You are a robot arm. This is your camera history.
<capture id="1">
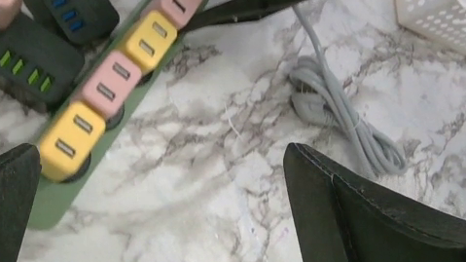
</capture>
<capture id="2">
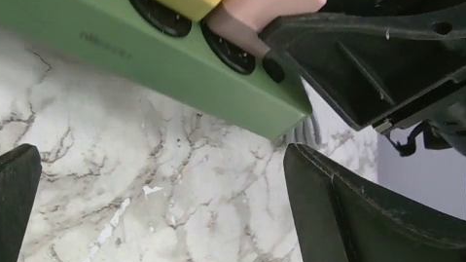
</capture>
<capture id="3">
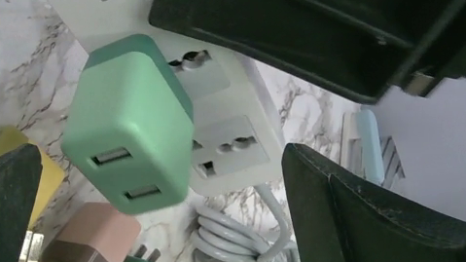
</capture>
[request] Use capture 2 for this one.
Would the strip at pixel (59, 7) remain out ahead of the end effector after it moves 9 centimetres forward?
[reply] Nope
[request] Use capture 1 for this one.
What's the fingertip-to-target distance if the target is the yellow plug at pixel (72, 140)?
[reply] 12 centimetres
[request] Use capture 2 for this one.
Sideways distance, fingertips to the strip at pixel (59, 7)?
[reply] Left by 4 centimetres
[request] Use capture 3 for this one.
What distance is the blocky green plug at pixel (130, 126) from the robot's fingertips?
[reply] 4 centimetres
